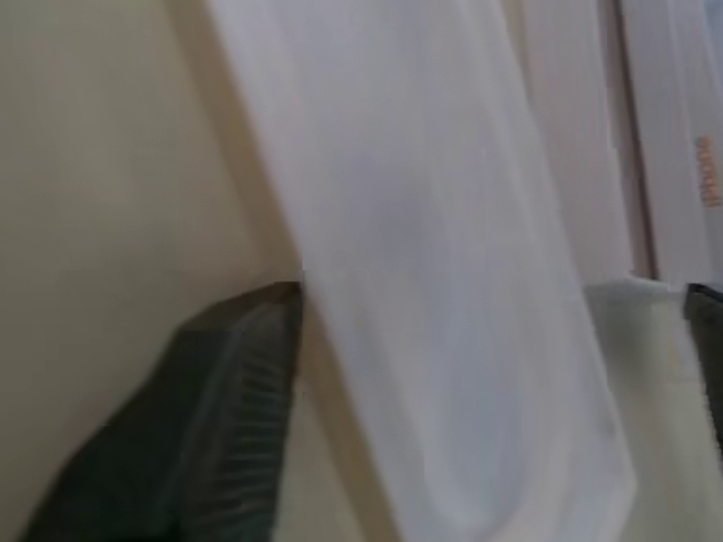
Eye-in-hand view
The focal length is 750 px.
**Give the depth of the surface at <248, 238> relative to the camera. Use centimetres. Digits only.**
10.2

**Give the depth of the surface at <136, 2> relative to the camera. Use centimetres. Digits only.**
9.8

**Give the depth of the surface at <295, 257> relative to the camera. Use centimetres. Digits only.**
10.6

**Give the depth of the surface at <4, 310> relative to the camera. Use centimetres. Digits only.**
8.2

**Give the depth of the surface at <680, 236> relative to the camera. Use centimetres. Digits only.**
27.8

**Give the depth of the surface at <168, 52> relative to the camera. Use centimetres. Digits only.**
10.0

